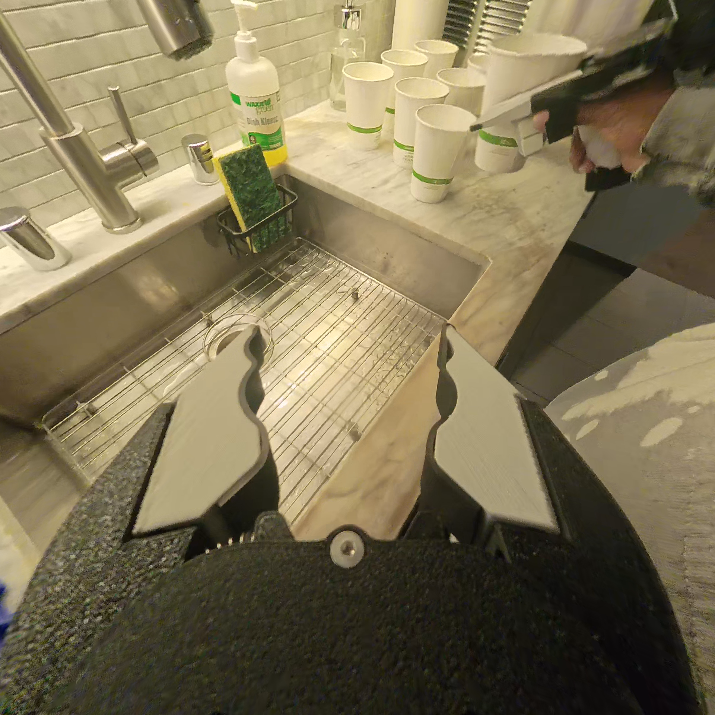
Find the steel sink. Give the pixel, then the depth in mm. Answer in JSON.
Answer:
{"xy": [116, 294], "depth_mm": 445}

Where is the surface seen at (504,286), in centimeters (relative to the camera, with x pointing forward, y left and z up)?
(41.5, -20.4, 9.8)

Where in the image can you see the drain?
(232, 333)

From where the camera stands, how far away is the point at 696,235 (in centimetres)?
196.9

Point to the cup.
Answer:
[534, 50]

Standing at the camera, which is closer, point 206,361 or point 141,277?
point 141,277

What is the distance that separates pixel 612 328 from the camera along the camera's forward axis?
1517 millimetres

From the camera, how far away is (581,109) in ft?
0.94

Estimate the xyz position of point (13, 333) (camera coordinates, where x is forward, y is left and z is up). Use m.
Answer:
(0.370, 0.424, 0.030)

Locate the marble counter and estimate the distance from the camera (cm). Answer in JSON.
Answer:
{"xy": [483, 216], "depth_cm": 50.0}

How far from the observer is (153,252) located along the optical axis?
45.6 centimetres

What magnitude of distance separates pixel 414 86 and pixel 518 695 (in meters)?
0.71

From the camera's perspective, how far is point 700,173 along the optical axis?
0.27 m

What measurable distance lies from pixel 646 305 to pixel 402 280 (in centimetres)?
178.5

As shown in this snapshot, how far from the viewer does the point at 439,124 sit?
0.47m

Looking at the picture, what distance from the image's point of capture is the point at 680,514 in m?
0.14

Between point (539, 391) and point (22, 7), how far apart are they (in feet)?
5.29

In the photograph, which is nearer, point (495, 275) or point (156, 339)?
point (495, 275)

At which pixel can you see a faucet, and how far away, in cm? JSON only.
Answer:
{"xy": [77, 127], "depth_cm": 35.0}

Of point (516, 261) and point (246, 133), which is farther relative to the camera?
point (246, 133)

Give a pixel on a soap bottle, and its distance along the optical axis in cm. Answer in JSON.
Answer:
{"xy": [257, 100], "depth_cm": 46.7}

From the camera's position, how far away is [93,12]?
0.37m

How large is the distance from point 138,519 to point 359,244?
598mm
